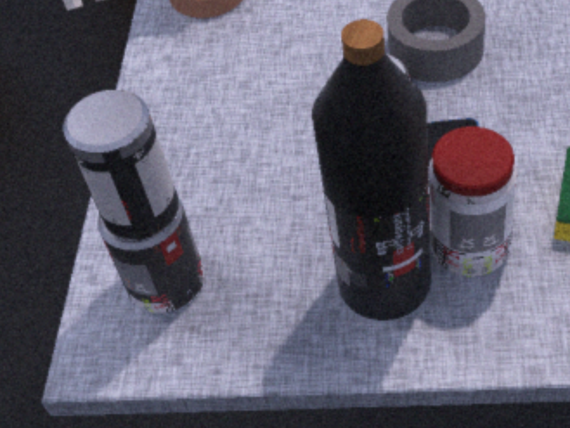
I'd like the distance from the camera to point (433, 243). Give it in cm. Answer in a sentence. -> I'd say 90.5 centimetres.
I'd like the distance from the camera to the jar at (472, 200). Give it in cm. Answer in a sentence. -> I'd say 81.8 centimetres.
I'd like the distance from the camera to the bottle at (375, 177). Give it in cm. Answer in a sentence. -> I'd say 73.2 centimetres.
I'd like the distance from the camera to point (458, 30). Give it in cm. Answer in a sentence. -> I'd say 111.2 centimetres.
